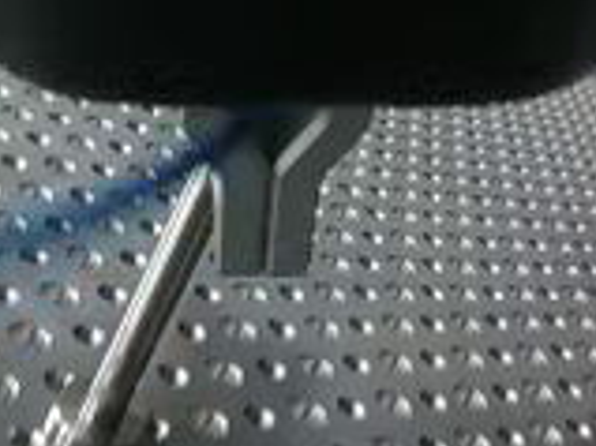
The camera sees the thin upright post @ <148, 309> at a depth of 20 cm.
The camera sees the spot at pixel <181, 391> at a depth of 24 cm.
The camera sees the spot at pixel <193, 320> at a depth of 26 cm.
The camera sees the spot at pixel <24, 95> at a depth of 33 cm.
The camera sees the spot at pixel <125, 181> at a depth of 31 cm.
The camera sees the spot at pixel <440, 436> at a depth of 27 cm.
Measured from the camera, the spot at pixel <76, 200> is 29 cm away.
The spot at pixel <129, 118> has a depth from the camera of 35 cm.
